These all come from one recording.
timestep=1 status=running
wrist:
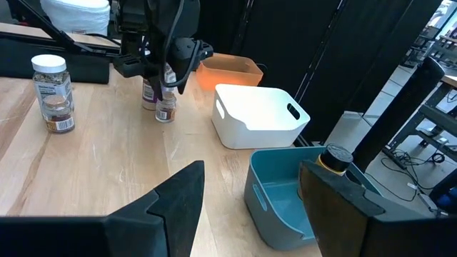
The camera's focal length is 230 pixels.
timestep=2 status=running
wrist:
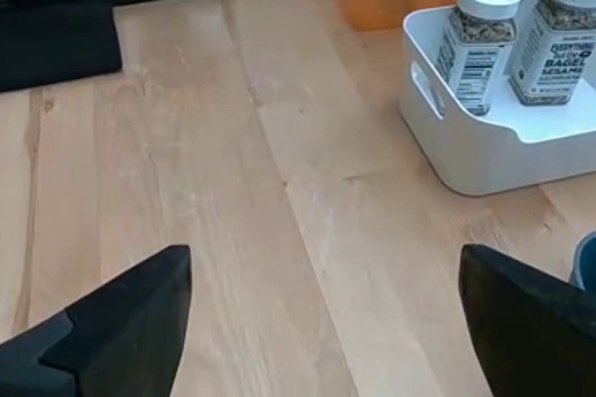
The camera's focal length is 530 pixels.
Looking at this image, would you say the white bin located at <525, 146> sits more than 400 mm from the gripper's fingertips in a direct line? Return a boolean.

false

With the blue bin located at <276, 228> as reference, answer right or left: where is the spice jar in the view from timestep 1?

left

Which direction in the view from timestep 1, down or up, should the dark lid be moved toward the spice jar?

up

